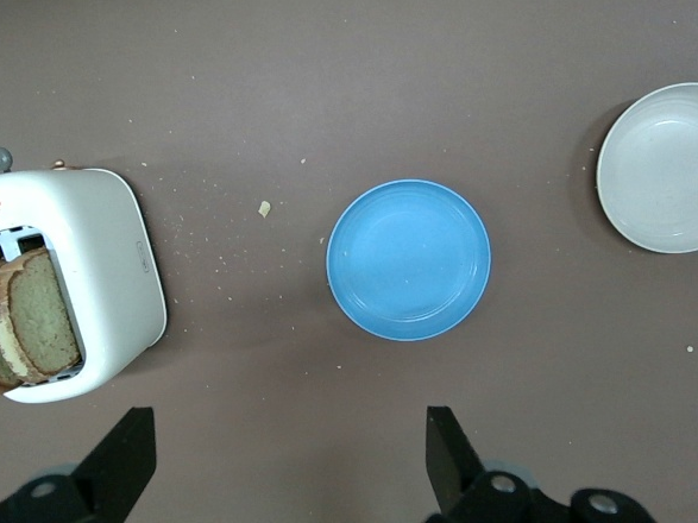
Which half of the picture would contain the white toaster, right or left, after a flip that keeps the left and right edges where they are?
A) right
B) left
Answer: B) left
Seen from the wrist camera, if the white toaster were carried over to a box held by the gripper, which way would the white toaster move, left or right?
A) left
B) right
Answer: B) right
